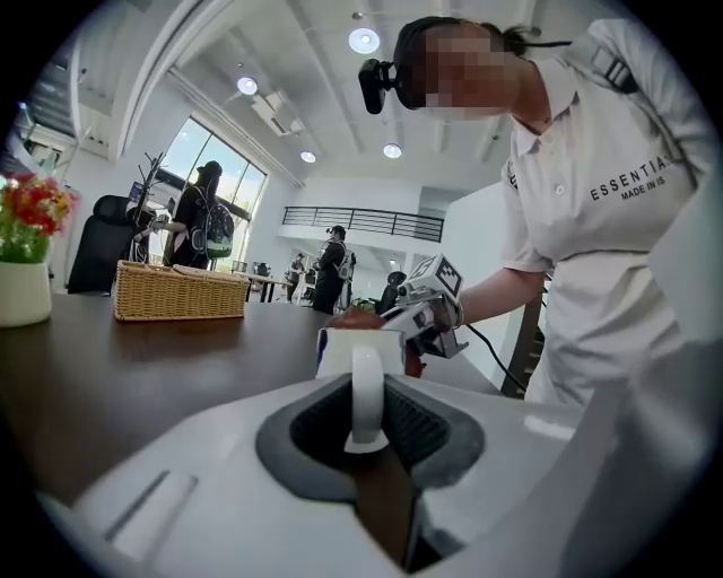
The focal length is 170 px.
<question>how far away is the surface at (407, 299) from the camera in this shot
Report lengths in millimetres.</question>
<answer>About 271 millimetres.</answer>
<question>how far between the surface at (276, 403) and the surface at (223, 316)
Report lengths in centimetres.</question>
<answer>About 41.1 centimetres.</answer>
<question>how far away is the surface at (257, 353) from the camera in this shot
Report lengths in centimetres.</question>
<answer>About 24.1 centimetres.</answer>
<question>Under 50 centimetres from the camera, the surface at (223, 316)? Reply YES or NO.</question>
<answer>YES.</answer>
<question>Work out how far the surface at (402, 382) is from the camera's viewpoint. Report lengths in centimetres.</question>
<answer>About 9.0 centimetres.</answer>
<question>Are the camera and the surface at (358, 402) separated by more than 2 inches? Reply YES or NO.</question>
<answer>YES.</answer>
